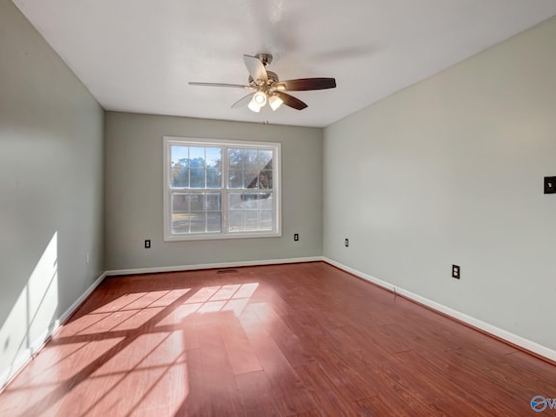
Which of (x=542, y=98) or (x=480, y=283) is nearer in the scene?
(x=542, y=98)

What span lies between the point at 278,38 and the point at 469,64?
172 cm

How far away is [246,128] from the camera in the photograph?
481 cm

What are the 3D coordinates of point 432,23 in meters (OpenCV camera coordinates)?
(1.12, -1.33, 2.14)

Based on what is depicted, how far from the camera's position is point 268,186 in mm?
5063

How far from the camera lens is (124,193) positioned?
14.0 ft

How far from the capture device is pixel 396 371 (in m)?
1.93

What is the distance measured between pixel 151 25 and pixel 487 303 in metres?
3.44

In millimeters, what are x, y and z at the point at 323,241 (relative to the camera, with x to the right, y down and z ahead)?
(813, 580, 5256)

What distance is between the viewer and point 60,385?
1803 mm

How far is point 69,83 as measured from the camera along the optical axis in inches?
111

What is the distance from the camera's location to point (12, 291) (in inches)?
72.9

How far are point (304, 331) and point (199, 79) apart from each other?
2661 mm

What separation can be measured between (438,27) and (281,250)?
12.2 feet

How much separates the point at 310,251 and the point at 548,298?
11.2ft

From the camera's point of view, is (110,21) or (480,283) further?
(480,283)

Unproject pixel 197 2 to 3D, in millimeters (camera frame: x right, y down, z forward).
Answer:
(-521, -1327, 1910)

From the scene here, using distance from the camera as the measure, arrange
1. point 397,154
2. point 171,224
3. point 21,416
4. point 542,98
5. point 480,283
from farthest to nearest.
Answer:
point 171,224 → point 397,154 → point 480,283 → point 542,98 → point 21,416

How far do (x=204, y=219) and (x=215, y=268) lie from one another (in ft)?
2.59

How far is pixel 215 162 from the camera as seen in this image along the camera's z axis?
4760 millimetres

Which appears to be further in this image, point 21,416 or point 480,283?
point 480,283

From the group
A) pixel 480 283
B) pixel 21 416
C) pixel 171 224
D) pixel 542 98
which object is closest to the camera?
pixel 21 416

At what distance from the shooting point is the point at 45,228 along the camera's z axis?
2320 mm
